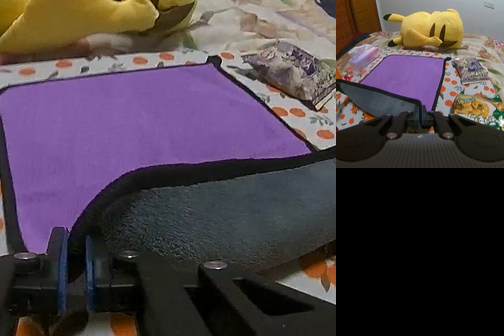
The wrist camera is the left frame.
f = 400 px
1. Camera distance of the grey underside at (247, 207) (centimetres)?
20.9
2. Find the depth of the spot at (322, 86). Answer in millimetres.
506
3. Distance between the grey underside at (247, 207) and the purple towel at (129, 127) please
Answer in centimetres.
20.3
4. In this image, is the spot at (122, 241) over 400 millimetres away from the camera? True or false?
False
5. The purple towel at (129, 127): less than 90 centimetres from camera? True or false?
True
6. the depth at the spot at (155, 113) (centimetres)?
41.2
